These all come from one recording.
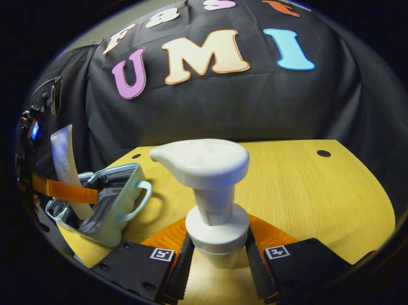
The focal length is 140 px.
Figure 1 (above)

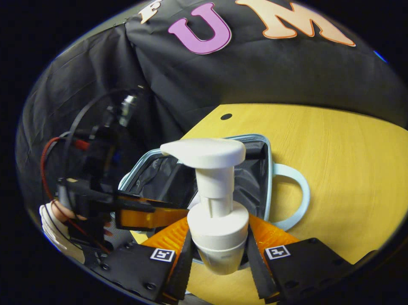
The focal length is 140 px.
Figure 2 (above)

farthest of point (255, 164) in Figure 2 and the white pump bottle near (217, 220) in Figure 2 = point (255, 164) in Figure 2
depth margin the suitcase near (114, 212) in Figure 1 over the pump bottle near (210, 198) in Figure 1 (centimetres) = 15.1
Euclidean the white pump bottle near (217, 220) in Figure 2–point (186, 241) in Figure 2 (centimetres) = 3.6
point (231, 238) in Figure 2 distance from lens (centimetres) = 7.4
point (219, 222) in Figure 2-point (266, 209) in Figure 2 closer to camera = point (219, 222) in Figure 2
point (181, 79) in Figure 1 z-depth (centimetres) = 52.2
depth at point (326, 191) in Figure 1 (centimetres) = 21.2
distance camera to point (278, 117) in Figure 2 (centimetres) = 45.9
